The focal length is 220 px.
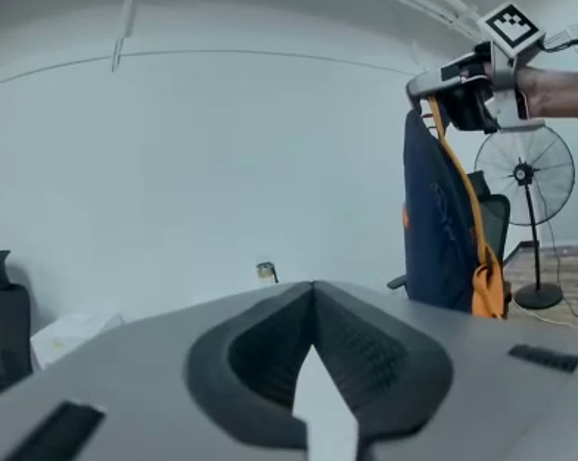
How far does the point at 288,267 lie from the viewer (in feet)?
3.77

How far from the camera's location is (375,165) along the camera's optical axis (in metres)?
1.31

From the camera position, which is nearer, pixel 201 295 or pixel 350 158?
pixel 201 295

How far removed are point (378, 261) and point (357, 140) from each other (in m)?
0.77

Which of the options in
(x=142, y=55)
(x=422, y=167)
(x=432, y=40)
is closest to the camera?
(x=422, y=167)

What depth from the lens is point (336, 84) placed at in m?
1.22

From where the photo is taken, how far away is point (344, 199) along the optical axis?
1.24 m

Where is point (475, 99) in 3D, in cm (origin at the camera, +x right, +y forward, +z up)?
(25.0, 20.0, 16.2)

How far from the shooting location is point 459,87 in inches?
7.67

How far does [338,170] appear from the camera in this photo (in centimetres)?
122.4

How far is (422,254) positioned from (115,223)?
3.768 ft

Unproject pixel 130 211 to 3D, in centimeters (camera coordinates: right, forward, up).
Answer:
(-72.2, 91.8, 5.5)

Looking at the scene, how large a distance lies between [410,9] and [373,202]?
8.397 ft

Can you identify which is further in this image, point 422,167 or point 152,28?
point 152,28

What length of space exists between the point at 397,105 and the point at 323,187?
37.80 inches

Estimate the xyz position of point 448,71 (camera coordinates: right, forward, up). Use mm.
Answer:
(202, 188, 190)

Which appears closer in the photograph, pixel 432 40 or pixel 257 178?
pixel 257 178

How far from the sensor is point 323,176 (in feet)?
3.92

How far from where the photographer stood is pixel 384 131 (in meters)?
1.33

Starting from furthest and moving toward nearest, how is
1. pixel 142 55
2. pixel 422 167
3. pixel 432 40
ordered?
pixel 432 40
pixel 142 55
pixel 422 167

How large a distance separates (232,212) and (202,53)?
91.8cm

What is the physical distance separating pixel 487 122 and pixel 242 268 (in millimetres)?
1049

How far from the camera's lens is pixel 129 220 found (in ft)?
3.01
